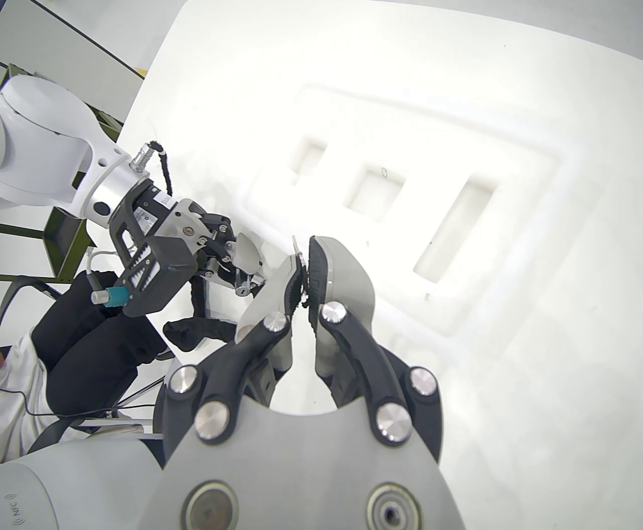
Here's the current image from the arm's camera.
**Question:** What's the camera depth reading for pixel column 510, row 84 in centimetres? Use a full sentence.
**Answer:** Pixel column 510, row 84 lies at roughly 22.0 cm from the camera.

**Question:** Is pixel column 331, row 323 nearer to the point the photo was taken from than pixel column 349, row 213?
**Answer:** yes

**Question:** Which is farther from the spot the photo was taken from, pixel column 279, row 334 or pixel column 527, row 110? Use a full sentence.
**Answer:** Of the pair pixel column 279, row 334 and pixel column 527, row 110, the one farther out is pixel column 527, row 110.

